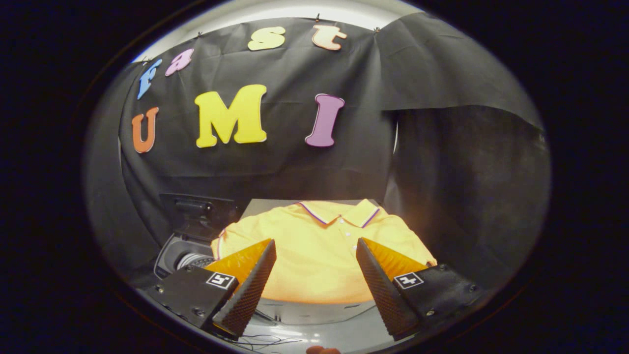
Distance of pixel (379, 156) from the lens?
70 cm.
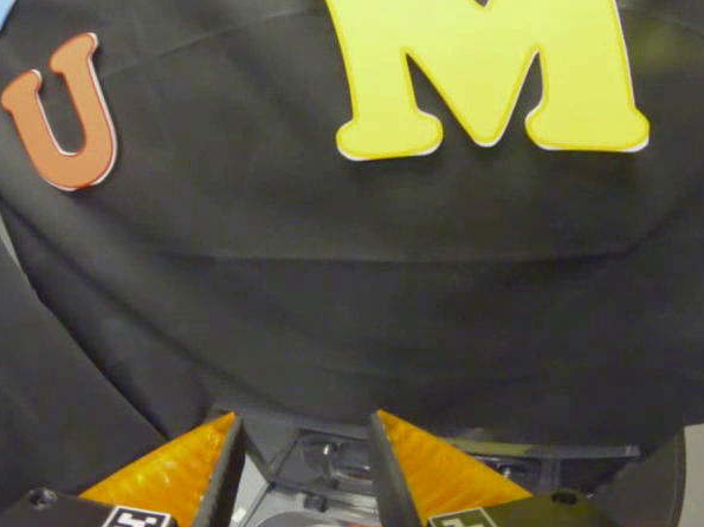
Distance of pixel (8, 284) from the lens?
59 cm.
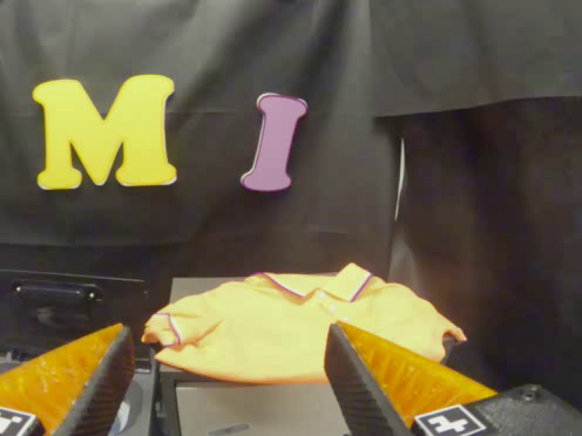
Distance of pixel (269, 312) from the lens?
53 cm.
